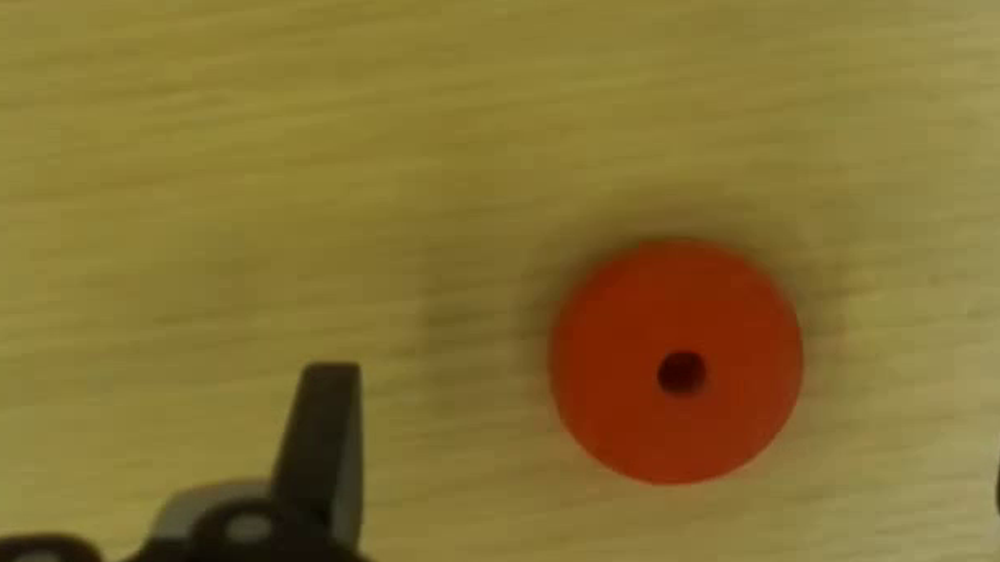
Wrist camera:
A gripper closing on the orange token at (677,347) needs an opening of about 36 mm.
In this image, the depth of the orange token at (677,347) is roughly 172 mm.
